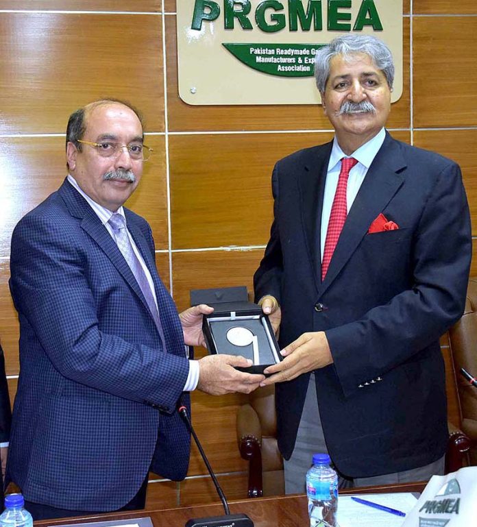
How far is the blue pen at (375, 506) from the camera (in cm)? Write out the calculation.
Edges: (351, 497), (405, 515)
Physical size across the line of sight ≈ 13.7 cm
Size in pixels = √((405 - 351)² + (515 - 497)²) = 57 px
Focal length ≈ 680 px
Distance = focal length × physical size / size in pixels = 680 × 13.7 / 57 = 163.4 cm
